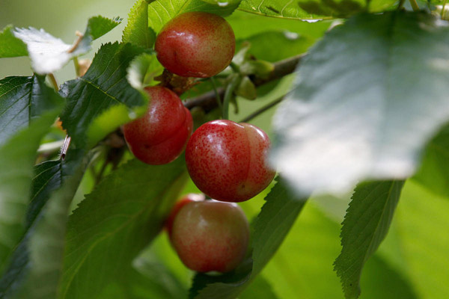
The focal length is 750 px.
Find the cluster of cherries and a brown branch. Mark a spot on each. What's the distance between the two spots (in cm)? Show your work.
Cluster of cherries: at (206, 146), depth ≈ 17.7 cm
Brown branch: at (275, 74), depth ≈ 23.2 cm
Gap across the image ≈ 3.0 cm
Depth gap = 23.2 - 17.7 = 5.5 cm
Straight-line distance = √(gap across the image² + depth gap²) = √(3.0² + 5.5²) = 6.3 cm
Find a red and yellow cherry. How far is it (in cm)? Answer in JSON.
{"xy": [229, 160], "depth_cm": 17.7}
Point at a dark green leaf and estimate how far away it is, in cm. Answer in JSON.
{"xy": [102, 96], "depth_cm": 17.0}
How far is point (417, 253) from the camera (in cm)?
27.7
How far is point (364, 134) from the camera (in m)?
0.13
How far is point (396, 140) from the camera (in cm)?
12.5
